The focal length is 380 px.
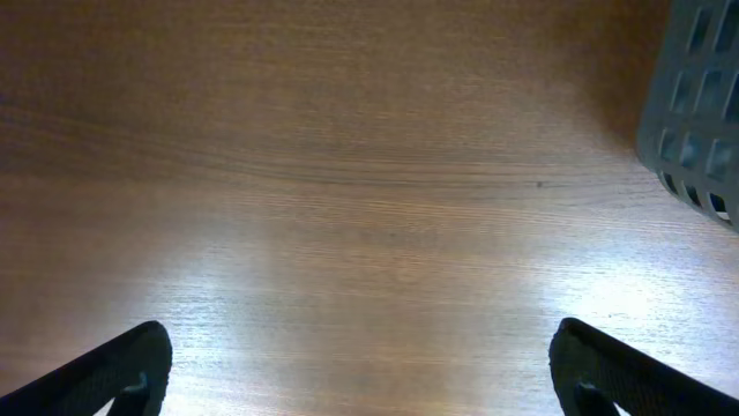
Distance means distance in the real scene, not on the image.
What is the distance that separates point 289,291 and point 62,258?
21.4 cm

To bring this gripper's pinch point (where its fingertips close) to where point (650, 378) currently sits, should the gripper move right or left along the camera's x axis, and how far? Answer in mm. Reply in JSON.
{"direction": "right", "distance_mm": 51}

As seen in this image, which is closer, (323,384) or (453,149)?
(453,149)

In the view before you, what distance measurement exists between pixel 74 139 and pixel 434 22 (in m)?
0.306

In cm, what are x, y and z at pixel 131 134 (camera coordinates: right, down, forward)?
(-19.8, -6.1, 30.6)

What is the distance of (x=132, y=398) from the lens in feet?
0.264

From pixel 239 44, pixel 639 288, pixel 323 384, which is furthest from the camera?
pixel 323 384

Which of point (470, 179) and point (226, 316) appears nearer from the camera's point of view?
point (470, 179)

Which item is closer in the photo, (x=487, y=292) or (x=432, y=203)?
(x=432, y=203)

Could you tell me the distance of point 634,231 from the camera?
31.8cm

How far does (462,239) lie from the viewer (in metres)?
0.326

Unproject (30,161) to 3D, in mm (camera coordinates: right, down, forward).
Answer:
(-291, -41, 317)

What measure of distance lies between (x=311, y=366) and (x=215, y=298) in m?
0.117

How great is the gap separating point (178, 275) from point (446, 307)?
0.251 metres

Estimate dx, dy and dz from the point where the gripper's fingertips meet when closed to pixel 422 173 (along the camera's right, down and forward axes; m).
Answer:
(0.043, -0.062, 0.213)

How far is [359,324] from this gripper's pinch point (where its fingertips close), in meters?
0.274

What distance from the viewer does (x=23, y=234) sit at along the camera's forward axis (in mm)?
340

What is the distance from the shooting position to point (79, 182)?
1.054 feet

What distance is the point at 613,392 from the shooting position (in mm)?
75

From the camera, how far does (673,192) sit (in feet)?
0.836

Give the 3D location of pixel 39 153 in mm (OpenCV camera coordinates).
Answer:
(-281, -47, 314)

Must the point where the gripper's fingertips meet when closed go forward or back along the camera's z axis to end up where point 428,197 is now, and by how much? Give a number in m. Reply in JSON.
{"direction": "forward", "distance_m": 0.219}

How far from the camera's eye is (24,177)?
0.322 m

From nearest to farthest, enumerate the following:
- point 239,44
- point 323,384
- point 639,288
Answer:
point 239,44, point 639,288, point 323,384

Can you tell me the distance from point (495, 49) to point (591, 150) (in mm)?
112

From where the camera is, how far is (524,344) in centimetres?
36.0

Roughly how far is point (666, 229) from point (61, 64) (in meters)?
0.512
